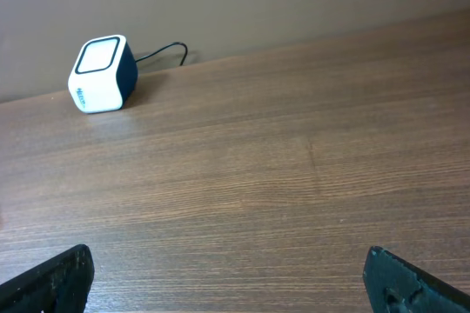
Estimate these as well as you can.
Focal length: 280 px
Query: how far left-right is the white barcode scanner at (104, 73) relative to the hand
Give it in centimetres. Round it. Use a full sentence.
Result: The TCP must translate sideways to align with the white barcode scanner at (104, 73), by 20 cm to the left.
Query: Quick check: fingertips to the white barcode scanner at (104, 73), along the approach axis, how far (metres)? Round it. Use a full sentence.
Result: Measured along the approach axis, the fingertips are short of the white barcode scanner at (104, 73) by 0.39 m.
